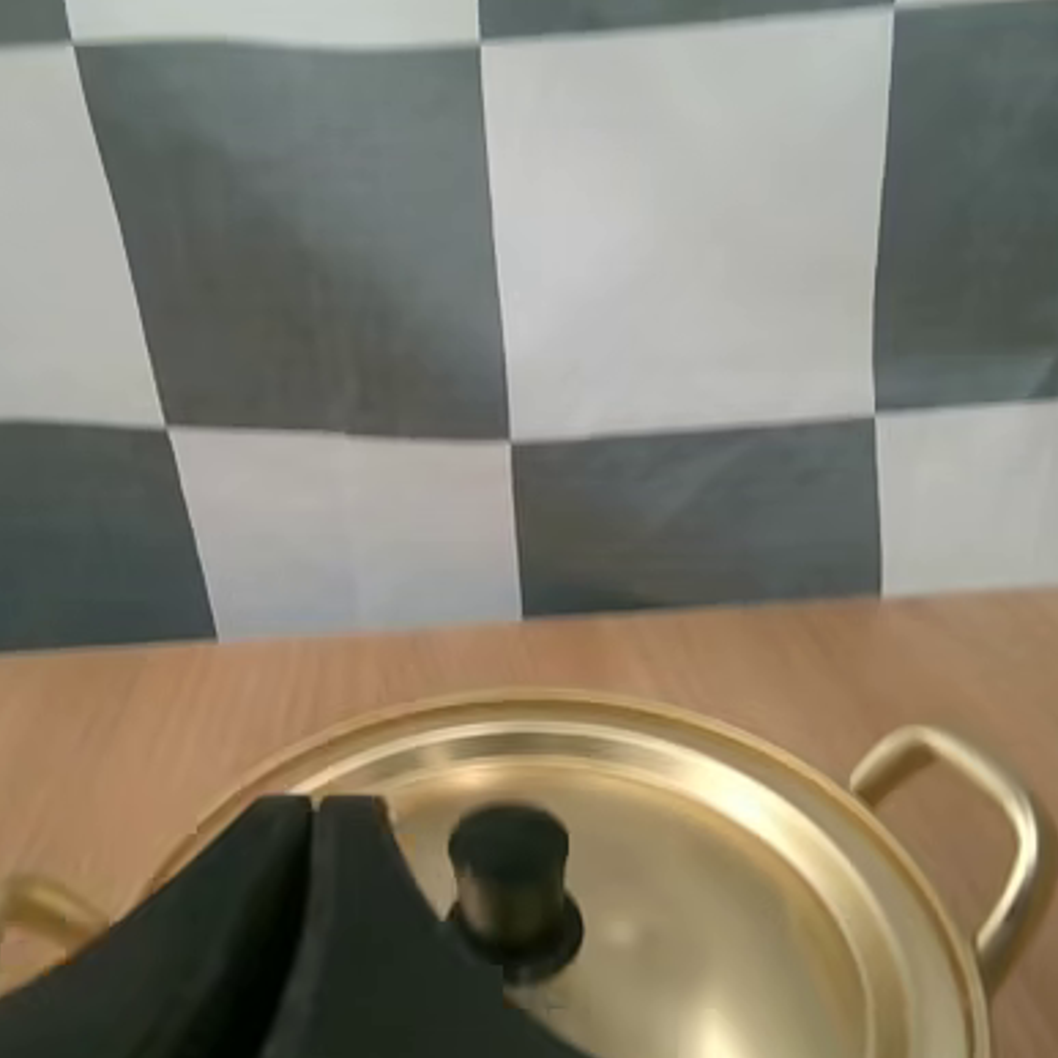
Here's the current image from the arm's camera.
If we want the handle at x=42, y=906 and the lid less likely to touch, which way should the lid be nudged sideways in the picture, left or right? right
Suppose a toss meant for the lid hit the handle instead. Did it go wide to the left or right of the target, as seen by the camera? left
